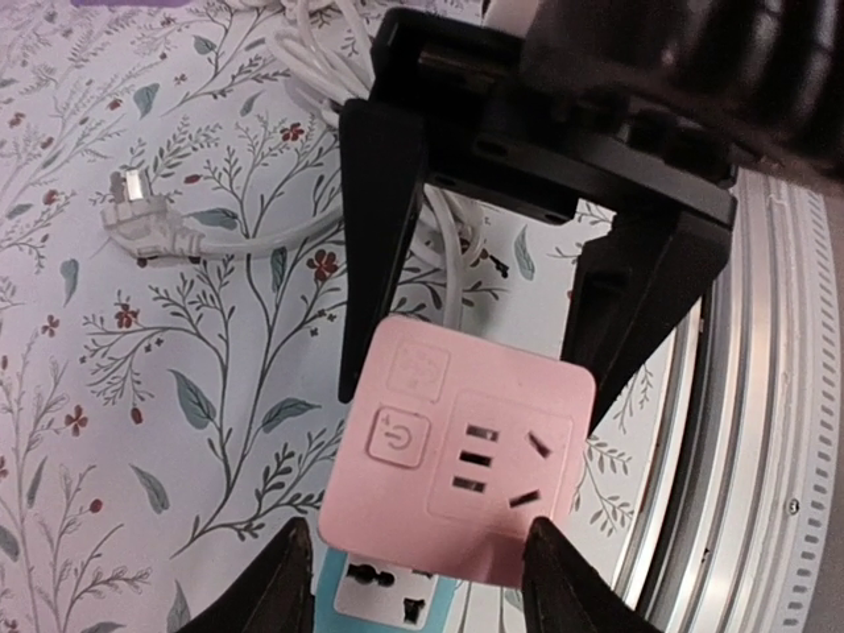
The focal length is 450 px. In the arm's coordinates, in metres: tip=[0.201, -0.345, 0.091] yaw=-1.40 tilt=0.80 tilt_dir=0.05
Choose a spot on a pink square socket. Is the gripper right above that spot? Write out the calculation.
Pink square socket: at (467, 427)
Spot straight below the gripper: (417, 542)
Offset right in the picture ≈ 0.012 m
Offset up in the picture ≈ 0.027 m
Picture right, in the arm's axes = (cos(yaw), sin(yaw)) = (cos(-1.40), sin(-1.40)) = (0.170, -0.985)
Picture up, in the arm's axes = (-sin(yaw), cos(yaw)) = (0.985, 0.170)
Move = offset right × picture right + offset up × picture up = 0.012 × (0.170, -0.985) + 0.027 × (0.985, 0.170) = (0.029, -0.007) m
New position = tip + move = (0.201, -0.345) + (0.029, -0.007) = (0.230, -0.352) m
Distance to move = √(0.029² + (-0.007)²) = 0.030 m
Lined up (within 0.02 m)? 0.030 ≥ 0.02, so no
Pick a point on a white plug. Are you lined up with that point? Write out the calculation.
White plug: at (141, 223)
Spot straight below the gripper: (417, 542)
Offset right in the picture ≈ -0.122 m
Offset up in the picture ≈ 0.120 m
Picture right, in the arm's axes = (cos(yaw), sin(yaw)) = (cos(-1.40), sin(-1.40)) = (0.170, -0.985)
Picture up, in the arm's axes = (-sin(yaw), cos(yaw)) = (0.985, 0.170)
Move = offset right × picture right + offset up × picture up = -0.122 × (0.170, -0.985) + 0.120 × (0.985, 0.170) = (0.097, 0.141) m
New position = tip + move = (0.201, -0.345) + (0.097, 0.141) = (0.298, -0.204) m
Distance to move = √(0.097² + 0.141²) = 0.171 m
Lined up (within 0.02 m)? 0.171 ≥ 0.02, so no
